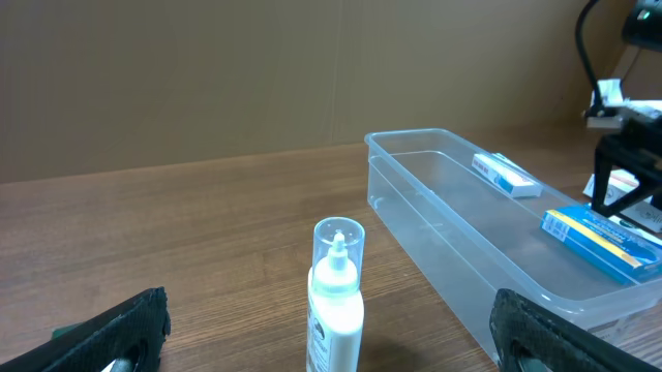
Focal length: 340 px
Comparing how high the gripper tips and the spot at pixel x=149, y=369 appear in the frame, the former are higher.
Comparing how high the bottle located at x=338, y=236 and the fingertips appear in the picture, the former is higher.
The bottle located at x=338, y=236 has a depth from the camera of 19 cm.
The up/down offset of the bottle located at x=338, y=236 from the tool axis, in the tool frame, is 4 cm down.
